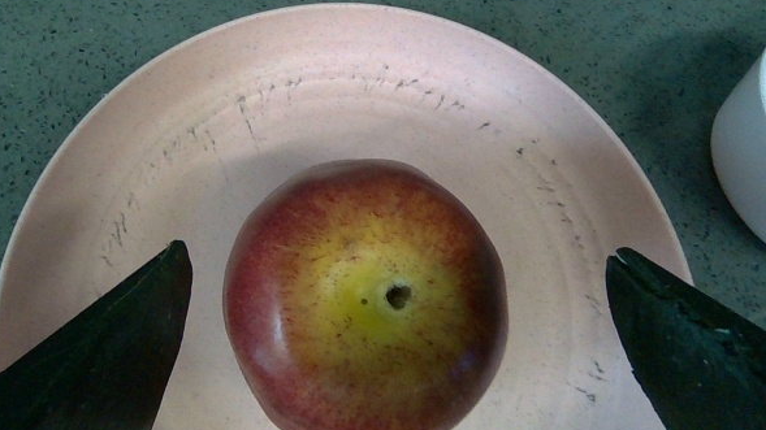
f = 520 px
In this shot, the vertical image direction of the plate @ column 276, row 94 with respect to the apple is up.
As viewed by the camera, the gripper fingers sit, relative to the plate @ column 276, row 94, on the right.
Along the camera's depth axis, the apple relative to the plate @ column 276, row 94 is closer.
